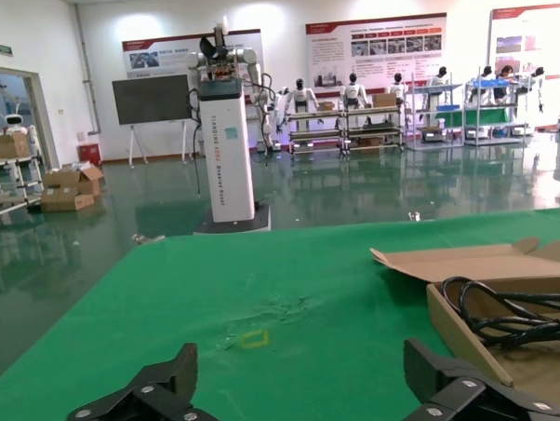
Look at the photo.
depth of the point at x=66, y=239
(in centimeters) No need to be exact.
Roughly 344 centimeters.
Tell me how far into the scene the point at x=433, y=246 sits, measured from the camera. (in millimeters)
Roughly 756 millimeters.
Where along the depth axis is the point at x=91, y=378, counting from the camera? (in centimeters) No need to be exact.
Roughly 45 centimeters.
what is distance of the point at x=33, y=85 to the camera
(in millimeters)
Roughly 5714 millimeters.
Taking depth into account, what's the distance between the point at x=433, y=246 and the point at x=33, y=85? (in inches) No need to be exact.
Roughly 271 inches.
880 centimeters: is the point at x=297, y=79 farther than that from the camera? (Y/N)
N.
